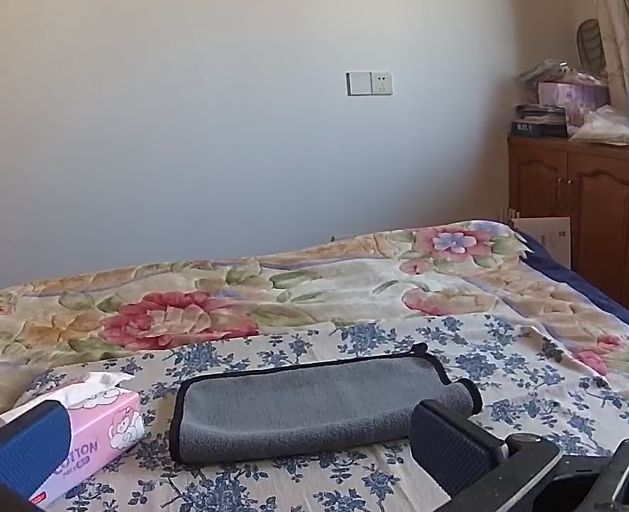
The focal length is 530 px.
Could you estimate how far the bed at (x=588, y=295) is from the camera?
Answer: roughly 90.0 cm
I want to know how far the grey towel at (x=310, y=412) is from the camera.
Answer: roughly 52.2 cm
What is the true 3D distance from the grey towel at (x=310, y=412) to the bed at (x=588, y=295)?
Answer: roughly 65.1 cm
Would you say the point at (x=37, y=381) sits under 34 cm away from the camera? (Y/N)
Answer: N
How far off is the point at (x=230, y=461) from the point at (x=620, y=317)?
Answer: roughly 69.4 cm
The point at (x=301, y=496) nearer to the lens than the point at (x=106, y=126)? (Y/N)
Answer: Y
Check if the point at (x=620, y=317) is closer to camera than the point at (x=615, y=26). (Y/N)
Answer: Y
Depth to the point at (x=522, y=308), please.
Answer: roughly 84.8 cm
